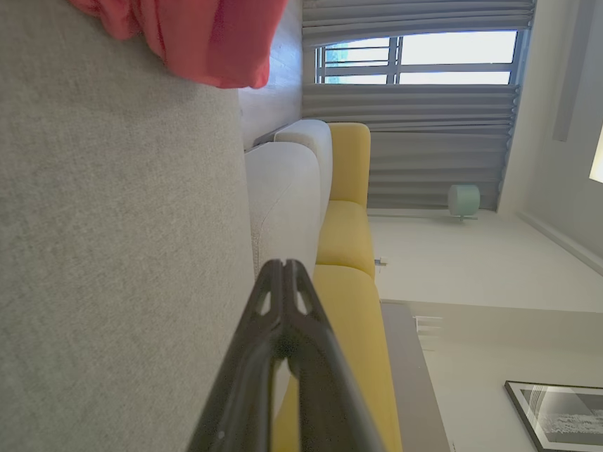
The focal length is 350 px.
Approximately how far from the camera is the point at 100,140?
5.83 inches

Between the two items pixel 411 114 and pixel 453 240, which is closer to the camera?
pixel 453 240

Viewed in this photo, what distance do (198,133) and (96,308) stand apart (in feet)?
0.486

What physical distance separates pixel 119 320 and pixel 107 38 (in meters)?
0.132

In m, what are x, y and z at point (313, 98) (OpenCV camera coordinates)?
(0.116, -1.294, 3.563)

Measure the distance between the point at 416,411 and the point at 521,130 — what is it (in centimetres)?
312.5

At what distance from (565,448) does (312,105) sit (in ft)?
10.604

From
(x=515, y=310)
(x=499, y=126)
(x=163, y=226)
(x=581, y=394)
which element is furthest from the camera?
(x=499, y=126)

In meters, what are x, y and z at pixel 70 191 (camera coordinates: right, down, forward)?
(-0.092, -0.014, 0.131)

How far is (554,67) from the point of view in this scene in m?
3.202

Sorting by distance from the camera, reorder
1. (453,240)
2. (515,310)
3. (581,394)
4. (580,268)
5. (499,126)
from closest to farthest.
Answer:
(581,394), (515,310), (580,268), (453,240), (499,126)

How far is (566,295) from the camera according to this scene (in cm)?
210.4

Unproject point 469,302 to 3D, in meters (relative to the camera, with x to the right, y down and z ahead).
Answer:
(0.976, 0.448, 2.026)

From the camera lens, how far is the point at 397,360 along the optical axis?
1.591 metres

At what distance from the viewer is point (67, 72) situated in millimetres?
129

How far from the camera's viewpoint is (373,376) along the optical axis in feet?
3.484

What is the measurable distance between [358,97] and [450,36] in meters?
1.021

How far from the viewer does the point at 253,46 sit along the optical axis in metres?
0.148

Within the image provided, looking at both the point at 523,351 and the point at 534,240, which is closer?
the point at 523,351

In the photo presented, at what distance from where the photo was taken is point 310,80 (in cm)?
355.8

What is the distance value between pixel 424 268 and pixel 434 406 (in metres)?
1.243

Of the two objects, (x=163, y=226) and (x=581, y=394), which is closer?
(x=163, y=226)

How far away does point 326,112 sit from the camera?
11.789ft
